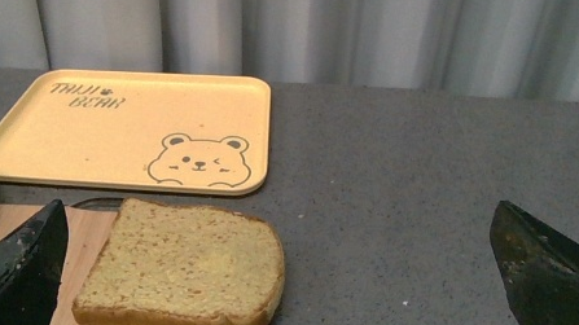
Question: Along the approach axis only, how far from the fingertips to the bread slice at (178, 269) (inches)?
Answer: 7.7 in

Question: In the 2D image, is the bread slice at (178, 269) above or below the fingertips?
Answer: below

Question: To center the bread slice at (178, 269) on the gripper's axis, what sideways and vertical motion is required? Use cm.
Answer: 4.5 cm left; 23.6 cm down

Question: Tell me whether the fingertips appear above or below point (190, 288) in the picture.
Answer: above

